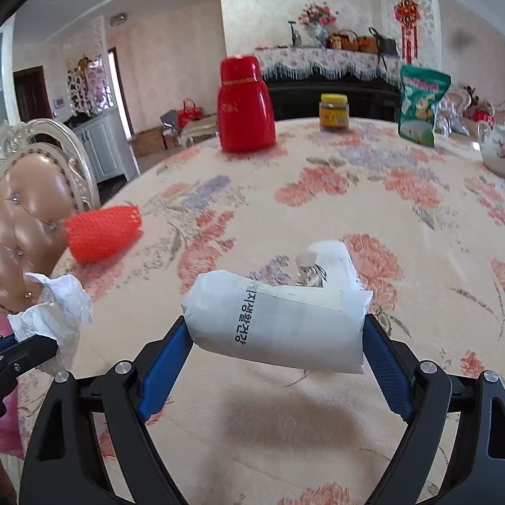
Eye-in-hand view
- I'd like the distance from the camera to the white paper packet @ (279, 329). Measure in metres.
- approx. 0.10 metres
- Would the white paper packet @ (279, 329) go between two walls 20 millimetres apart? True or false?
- false
